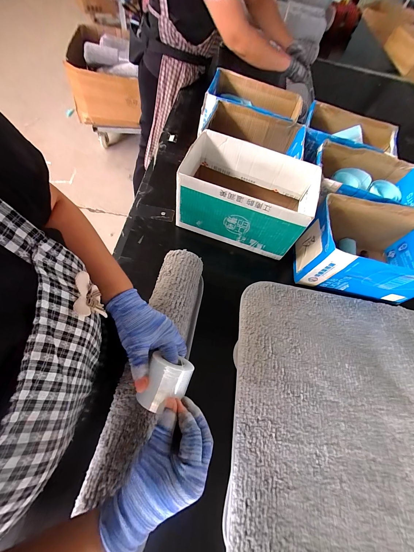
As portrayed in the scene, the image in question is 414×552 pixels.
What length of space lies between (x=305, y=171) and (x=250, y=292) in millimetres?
319

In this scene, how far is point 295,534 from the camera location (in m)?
0.328

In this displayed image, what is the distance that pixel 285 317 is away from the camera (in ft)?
1.554

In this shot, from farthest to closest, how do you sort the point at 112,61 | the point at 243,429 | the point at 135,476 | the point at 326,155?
1. the point at 112,61
2. the point at 326,155
3. the point at 243,429
4. the point at 135,476

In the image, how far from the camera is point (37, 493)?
0.585 feet

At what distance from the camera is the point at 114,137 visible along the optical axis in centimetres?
202.6

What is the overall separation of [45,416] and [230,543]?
354 millimetres

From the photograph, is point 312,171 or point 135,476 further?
point 312,171

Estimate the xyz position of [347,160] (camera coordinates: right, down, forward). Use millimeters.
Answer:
(401, -329, 629)

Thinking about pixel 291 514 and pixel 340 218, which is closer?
pixel 291 514

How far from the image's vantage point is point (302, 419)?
0.388 m

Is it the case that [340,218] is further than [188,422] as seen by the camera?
Yes

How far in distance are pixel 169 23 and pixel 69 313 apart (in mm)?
1087

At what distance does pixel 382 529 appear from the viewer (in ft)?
1.108

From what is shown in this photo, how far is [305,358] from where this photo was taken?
1.427ft

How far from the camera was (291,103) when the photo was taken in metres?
0.692

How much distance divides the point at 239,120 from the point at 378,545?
915 millimetres

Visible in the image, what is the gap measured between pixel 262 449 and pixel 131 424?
0.218 metres

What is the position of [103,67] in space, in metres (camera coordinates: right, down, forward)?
(-0.752, -1.516, 1.601)

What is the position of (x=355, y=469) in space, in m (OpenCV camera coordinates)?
(0.246, 0.322, 0.366)

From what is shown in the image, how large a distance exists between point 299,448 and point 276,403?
0.237 ft

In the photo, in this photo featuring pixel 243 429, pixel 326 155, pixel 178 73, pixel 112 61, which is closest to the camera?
pixel 243 429

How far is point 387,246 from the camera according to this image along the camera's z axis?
1.984 ft
